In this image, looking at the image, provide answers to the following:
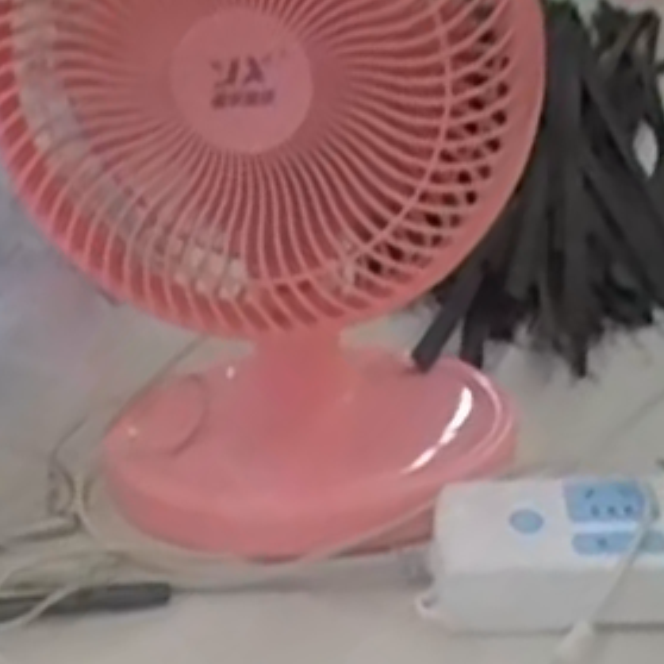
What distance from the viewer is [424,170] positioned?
0.545m

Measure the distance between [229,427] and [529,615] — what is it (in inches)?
8.24

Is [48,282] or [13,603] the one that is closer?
[13,603]

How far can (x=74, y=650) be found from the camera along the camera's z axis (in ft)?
1.734

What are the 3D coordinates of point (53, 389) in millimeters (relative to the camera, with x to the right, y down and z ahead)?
(-143, 29, 719)

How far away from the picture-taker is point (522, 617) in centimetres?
53.1

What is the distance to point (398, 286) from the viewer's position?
22.23 inches

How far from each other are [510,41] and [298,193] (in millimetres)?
99

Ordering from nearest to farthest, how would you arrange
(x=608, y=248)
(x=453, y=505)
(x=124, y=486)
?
(x=453, y=505) → (x=124, y=486) → (x=608, y=248)

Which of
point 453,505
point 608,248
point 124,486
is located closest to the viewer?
point 453,505

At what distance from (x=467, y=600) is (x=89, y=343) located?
26.1cm

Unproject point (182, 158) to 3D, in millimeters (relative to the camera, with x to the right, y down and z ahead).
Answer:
(-61, -71, 576)

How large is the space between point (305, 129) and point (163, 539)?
196 millimetres

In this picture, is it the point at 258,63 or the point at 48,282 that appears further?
the point at 48,282

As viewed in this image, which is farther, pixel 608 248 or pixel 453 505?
pixel 608 248

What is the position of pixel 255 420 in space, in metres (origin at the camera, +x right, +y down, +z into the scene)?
(-0.037, 0.042, 0.680)

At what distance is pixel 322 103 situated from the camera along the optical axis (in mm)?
543

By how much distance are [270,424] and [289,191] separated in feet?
0.498

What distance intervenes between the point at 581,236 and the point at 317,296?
14.58 inches

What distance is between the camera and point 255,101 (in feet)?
1.811

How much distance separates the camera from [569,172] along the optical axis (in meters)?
1.003

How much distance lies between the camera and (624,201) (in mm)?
979

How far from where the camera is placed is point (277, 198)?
22.24 inches
